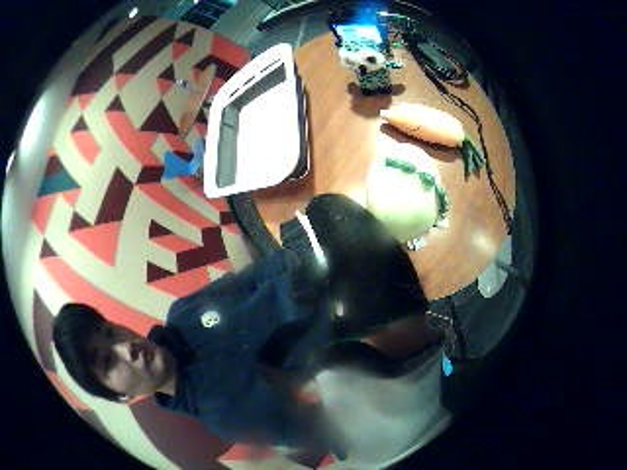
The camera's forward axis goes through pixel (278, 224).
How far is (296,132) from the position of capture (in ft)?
0.663

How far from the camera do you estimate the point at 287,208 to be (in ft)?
1.220

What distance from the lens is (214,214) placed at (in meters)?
1.925

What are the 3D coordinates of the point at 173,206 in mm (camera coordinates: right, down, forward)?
(-1243, -216, 1572)

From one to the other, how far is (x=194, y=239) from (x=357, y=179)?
163.2 centimetres

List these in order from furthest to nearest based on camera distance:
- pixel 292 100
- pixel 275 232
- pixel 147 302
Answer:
1. pixel 147 302
2. pixel 275 232
3. pixel 292 100

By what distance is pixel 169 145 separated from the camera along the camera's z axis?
5.409ft

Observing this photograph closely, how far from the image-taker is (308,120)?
1.047ft

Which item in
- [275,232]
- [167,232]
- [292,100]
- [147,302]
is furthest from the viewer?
[167,232]

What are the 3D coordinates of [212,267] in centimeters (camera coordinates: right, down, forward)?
(-64.6, 42.1, 139.5)

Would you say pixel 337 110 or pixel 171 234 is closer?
pixel 337 110

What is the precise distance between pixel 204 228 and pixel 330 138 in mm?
1713

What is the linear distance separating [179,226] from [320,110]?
1694mm

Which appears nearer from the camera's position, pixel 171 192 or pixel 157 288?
pixel 157 288

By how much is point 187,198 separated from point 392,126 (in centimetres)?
211.2

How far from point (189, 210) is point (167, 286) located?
1004mm

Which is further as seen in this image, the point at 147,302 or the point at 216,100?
the point at 147,302

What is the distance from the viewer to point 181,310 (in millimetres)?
322

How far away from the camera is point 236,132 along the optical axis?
43.9cm

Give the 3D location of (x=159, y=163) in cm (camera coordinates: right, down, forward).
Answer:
(-155.0, -80.4, 157.5)

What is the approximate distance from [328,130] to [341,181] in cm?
12.3

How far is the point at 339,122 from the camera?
0.272 meters

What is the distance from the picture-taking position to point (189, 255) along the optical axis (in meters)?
1.325
